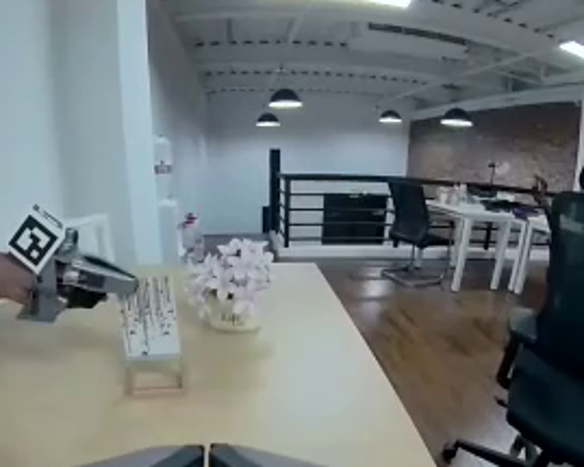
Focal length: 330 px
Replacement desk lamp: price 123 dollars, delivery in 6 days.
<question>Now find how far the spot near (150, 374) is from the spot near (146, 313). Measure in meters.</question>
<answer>Roughly 0.15m</answer>
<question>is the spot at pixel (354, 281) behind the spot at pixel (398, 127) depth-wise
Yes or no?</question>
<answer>No</answer>
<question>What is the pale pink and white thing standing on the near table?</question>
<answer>It is a bunch of flowers in a small pot.</answer>
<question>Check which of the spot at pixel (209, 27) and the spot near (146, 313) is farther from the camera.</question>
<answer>The spot at pixel (209, 27)</answer>
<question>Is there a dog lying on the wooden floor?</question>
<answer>No, there is no dog on the floor.</answer>
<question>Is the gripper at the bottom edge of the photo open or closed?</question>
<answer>Closed, or nearly so</answer>
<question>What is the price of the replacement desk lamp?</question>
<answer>123 dollars</answer>
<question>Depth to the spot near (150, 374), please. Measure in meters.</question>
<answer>Roughly 0.50m</answer>
